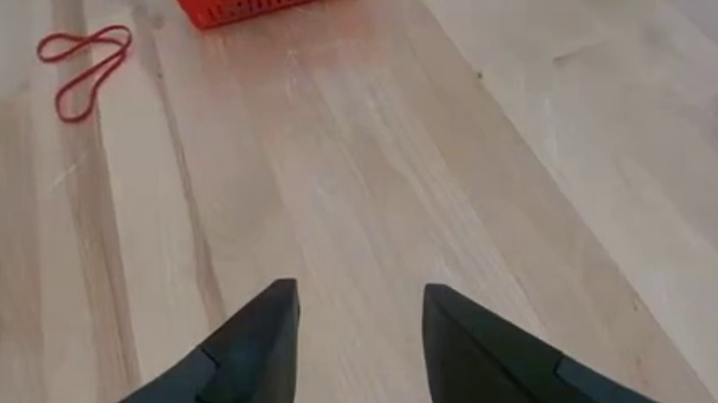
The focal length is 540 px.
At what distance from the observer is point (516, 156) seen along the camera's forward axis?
1.018ft

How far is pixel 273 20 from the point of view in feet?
1.264

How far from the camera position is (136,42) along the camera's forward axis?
382 millimetres

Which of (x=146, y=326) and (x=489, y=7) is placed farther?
(x=489, y=7)

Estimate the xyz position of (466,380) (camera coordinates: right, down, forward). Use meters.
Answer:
(0.016, 0.027, 0.084)

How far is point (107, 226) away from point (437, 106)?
0.206 metres

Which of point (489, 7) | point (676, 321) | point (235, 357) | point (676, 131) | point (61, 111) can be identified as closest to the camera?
point (235, 357)

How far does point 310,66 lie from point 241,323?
0.975 feet

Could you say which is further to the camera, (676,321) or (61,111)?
(61,111)

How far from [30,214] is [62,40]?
0.156m

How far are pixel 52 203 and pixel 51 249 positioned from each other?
33mm

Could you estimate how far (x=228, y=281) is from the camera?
0.906 ft

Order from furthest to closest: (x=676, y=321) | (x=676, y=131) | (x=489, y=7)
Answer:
(x=489, y=7) > (x=676, y=131) > (x=676, y=321)

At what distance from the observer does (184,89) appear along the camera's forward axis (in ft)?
1.158

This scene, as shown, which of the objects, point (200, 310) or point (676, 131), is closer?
point (200, 310)

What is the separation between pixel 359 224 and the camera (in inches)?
11.45

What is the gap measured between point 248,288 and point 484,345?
0.210 m

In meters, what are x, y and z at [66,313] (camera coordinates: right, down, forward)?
(-0.153, 0.059, 0.270)

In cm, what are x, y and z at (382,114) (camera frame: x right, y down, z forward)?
(1.3, -5.2, 33.2)

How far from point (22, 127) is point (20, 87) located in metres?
0.041

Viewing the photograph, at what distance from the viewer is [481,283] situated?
0.270m

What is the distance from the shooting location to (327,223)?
29.2cm

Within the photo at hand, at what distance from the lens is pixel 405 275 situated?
0.274 metres
